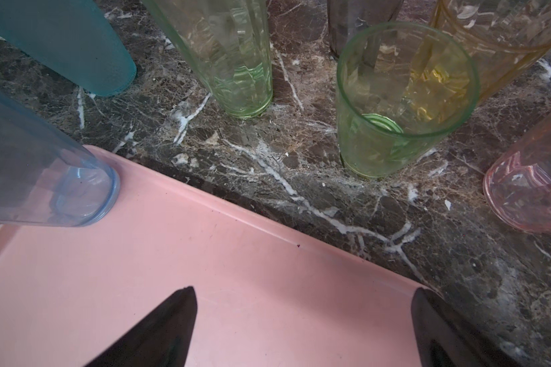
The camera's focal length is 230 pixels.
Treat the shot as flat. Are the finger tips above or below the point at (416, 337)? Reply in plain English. In the shot, the finger tips are above the point at (416, 337).
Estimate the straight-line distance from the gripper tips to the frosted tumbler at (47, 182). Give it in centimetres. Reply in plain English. The frosted tumbler at (47, 182) sits 19.1 cm from the gripper's fingertips.
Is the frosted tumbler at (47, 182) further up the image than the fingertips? Yes.
